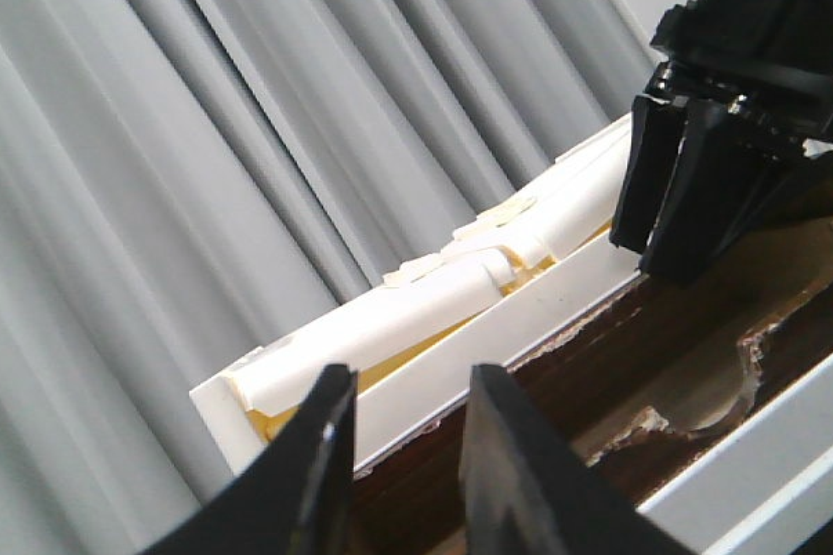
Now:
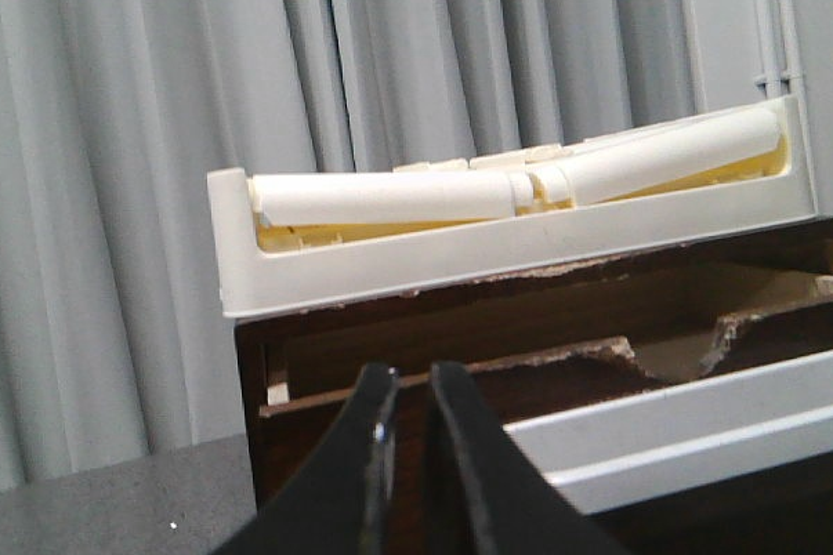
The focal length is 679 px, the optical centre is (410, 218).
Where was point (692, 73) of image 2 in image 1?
[638, 36]
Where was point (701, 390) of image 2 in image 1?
[752, 429]
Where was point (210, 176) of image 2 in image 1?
[191, 395]
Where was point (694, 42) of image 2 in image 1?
[626, 7]
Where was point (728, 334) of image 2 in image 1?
[754, 357]
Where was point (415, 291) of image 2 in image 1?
[436, 422]
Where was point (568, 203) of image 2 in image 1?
[550, 260]
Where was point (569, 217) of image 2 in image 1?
[557, 274]
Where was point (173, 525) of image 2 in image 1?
out of view
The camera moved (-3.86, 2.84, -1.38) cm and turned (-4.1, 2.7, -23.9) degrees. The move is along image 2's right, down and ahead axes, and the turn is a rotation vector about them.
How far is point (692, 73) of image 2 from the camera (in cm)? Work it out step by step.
Same point in image 1: (638, 36)
Lens distortion: small
With the camera's turn undone = (638, 36) rotated by (4.1, -2.7, 23.9) degrees = (671, 90)
Disparity in x = 671 - 692 = -21 px
Pixels from centre = 671 - 410 = 261 px
Depth = (focal length * move right - pixels from centre * move ahead) / disparity = (679 * (-3.86) - 261 * (-1.38)) / (-21) = (-2620.94 - (-360.18)) / (-21) = -2260.76 / (-21) = 107.7 cm
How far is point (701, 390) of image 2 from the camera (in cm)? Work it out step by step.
Same point in image 1: (752, 429)
Lens distortion: small
With the camera's turn undone = (752, 429) rotated by (4.1, -2.7, 23.9) degrees = (607, 482)
Disparity in x = 607 - 701 = -94 px
Pixels from centre = 607 - 410 = 197 px
Depth = (focal length * move right - pixels from centre * move ahead) / disparity = (679 * (-3.86) - 197 * (-1.38)) / (-94) = (-2620.94 - (-271.86)) / (-94) = -2349.08 / (-94) = 25.0 cm
